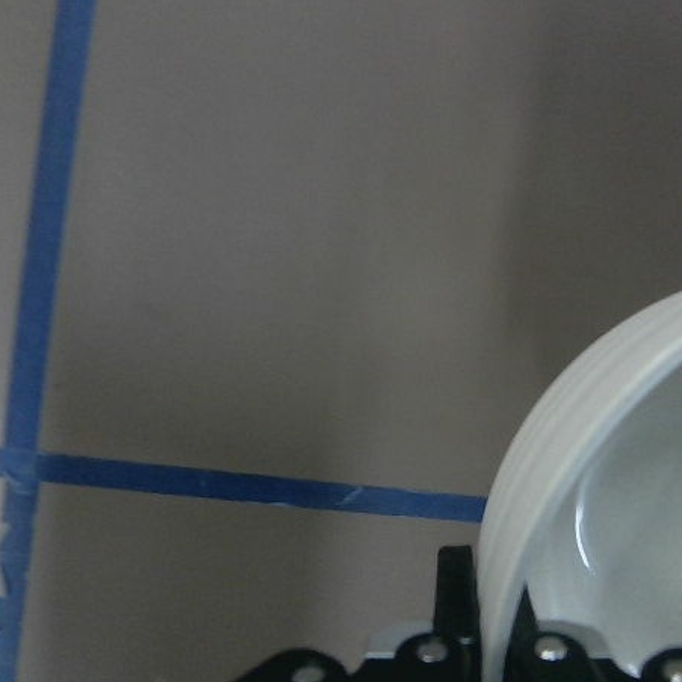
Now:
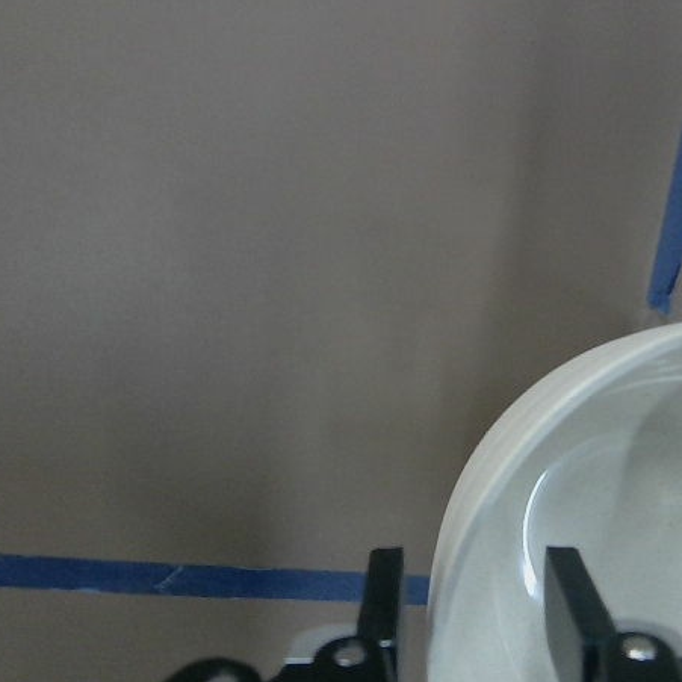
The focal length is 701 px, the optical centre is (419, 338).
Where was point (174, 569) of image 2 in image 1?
[354, 489]
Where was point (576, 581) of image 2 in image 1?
on the gripper
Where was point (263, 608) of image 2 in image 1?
[425, 527]
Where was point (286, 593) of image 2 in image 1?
[445, 515]
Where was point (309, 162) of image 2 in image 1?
[492, 135]
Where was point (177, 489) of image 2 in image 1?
[361, 420]
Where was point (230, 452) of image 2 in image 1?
[407, 390]
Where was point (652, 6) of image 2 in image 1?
out of view
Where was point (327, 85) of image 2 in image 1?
[513, 66]
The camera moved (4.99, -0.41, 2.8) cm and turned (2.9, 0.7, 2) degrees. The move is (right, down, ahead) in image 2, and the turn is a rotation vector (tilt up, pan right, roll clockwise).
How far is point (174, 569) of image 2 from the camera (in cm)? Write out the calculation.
Same point in image 1: (354, 489)
Lens distortion: small
With the camera's turn undone = (354, 489) rotated by (-2.9, -0.7, -2) degrees = (350, 529)
Disparity in x = 350 - 174 = 176 px
Pixels from centre = 350 - 419 = -69 px
Depth = (focal length * move right - pixels from centre * move ahead) / disparity = (701 * 4.99 - (-69) * 2.8) / 176 = (3497.99 - (-193.2)) / 176 = 3691.19 / 176 = 21.0 cm
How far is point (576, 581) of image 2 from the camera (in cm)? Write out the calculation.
Same point in image 1: it moves with the camera, so can't triangulate
Depth by eye: about 13.9 cm
